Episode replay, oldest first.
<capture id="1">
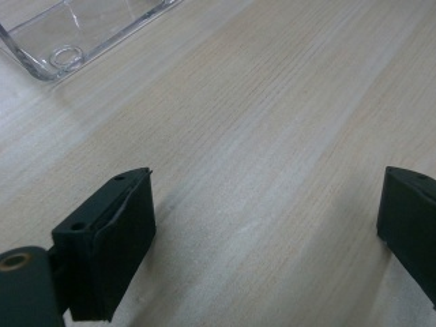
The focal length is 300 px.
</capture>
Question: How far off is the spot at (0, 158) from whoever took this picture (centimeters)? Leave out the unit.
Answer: 12.8

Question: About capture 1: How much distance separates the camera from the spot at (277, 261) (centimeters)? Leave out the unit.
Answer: 10.0

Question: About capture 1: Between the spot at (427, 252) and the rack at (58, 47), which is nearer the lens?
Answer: spot at (427, 252)

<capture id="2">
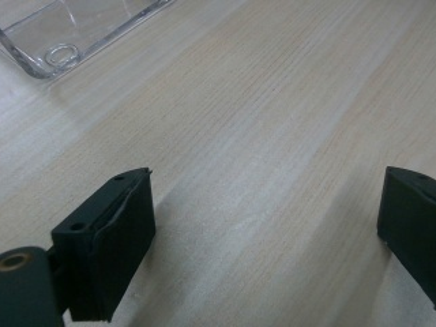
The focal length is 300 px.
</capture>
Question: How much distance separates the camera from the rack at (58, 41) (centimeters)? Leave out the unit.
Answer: 16.0

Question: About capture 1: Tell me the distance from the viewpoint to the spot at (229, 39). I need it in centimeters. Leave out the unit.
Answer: 15.6

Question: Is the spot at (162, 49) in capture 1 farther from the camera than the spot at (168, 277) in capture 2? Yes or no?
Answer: yes

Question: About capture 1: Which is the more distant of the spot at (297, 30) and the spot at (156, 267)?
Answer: spot at (297, 30)

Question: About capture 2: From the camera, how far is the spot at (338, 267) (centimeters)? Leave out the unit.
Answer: 9.7

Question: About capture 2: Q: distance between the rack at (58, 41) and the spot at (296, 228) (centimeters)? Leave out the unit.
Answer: 15.1

